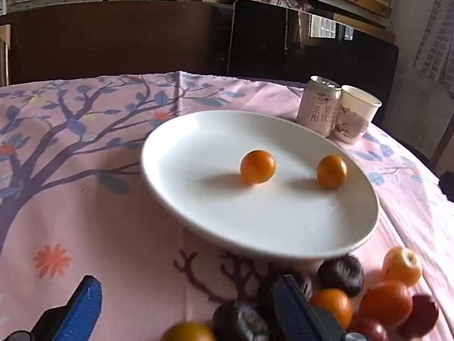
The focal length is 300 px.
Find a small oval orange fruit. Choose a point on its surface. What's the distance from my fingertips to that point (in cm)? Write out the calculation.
Where the fingertips would meet: at (186, 283), depth: about 13.1 cm
Small oval orange fruit: at (258, 164), depth: about 29.0 cm
Forward = object depth - fingertip depth = 29.0 - 13.1 = 15.9 cm
Right of the fingertips: about 7.3 cm
Down from the fingertips: about -7.7 cm
Total distance = sqrt(forward^2 + right^2 + down^2) = sqrt(15.9^2 + 7.3^2 + (-7.7)^2) = 19.1 cm
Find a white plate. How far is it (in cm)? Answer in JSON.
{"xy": [290, 218], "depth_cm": 27.7}
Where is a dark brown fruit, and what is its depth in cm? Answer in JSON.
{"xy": [343, 272], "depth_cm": 21.2}
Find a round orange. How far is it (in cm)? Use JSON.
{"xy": [335, 300], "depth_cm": 17.8}
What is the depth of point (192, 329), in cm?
15.4
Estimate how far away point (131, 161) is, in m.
0.33
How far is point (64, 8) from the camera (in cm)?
84.6
